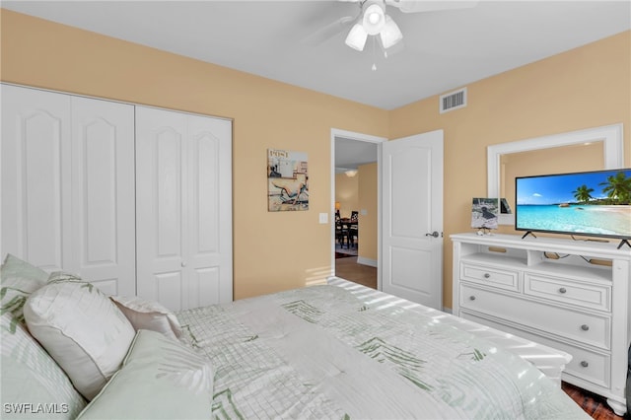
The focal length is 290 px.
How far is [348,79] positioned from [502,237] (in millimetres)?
2120

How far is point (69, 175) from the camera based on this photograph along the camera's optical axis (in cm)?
213

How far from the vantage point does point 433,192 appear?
133 inches

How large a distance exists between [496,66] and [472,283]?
2.02m

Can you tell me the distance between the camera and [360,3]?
1.80m

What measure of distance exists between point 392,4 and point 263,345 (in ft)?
6.78

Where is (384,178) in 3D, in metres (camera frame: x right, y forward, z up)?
(0.91, 3.89, 0.41)

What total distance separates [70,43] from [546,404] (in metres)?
3.42

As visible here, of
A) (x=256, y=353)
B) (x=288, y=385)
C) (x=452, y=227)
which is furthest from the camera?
(x=452, y=227)

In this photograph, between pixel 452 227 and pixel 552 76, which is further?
pixel 452 227

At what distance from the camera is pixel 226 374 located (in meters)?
1.07

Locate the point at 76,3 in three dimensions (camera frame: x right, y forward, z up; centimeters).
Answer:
(-156, 191, 135)

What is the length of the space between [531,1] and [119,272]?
3487 millimetres

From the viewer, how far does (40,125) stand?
6.73 ft

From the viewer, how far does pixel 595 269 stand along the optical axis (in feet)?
7.29

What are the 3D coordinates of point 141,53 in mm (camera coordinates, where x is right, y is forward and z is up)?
(-1417, 2389, 1272)

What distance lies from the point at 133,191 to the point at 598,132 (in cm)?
372

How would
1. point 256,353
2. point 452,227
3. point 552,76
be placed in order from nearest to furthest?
point 256,353, point 552,76, point 452,227

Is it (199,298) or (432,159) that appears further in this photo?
(432,159)

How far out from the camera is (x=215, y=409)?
88 cm

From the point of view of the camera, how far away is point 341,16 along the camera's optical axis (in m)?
2.02

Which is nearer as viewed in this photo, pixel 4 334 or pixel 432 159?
pixel 4 334

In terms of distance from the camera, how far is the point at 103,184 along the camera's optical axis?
7.38 feet
